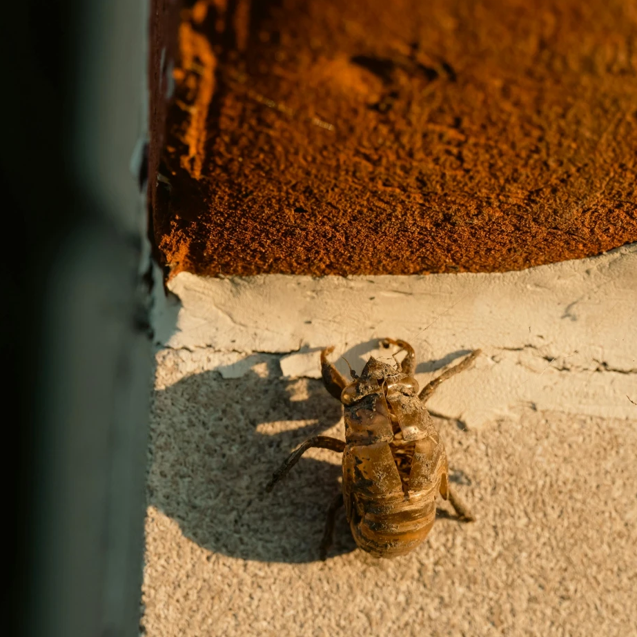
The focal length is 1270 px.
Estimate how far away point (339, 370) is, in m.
0.175
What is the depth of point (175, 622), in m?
0.166
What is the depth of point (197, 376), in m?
0.171
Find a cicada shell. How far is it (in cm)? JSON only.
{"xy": [385, 454], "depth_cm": 16.1}
